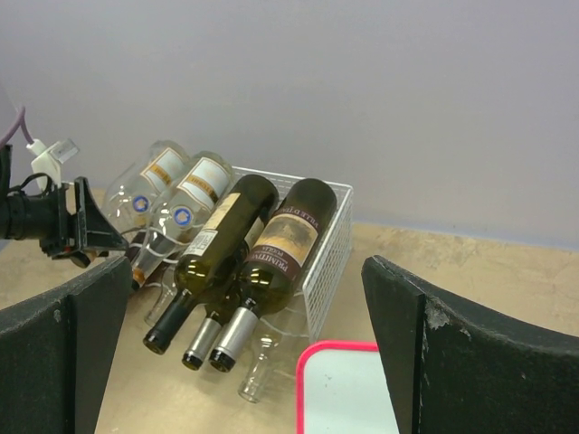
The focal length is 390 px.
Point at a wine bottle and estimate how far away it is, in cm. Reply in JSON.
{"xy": [284, 248], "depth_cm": 47.5}
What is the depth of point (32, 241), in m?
0.834
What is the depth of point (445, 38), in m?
0.487
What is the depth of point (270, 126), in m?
0.665
